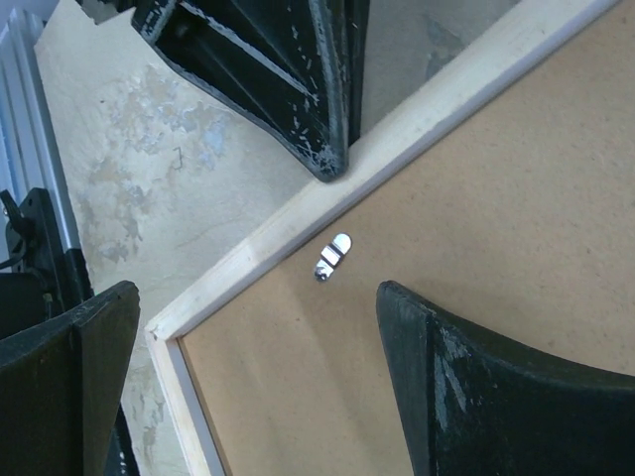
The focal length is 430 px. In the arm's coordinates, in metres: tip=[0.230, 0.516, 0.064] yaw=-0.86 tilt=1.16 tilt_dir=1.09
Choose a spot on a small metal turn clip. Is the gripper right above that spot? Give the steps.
Small metal turn clip: at (333, 252)
Where the gripper would land: (316, 290)
Offset right in the picture ≈ 0.009 m
Offset up in the picture ≈ 0.015 m
Picture right, in the arm's axes = (cos(yaw), sin(yaw)) = (cos(-0.86), sin(-0.86)) = (0.652, -0.758)
Picture up, in the arm's axes = (-sin(yaw), cos(yaw)) = (0.758, 0.652)
Move = offset right * picture right + offset up * picture up = 0.009 * (0.652, -0.758) + 0.015 * (0.758, 0.652) = (0.017, 0.003) m
Goal = tip + move = (0.230, 0.516) + (0.017, 0.003) = (0.247, 0.519) m
Length of the move = sqrt(0.017^2 + 0.003^2) = 0.017 m
Lined up (within 0.02 m)? 0.017 < 0.02, so yes
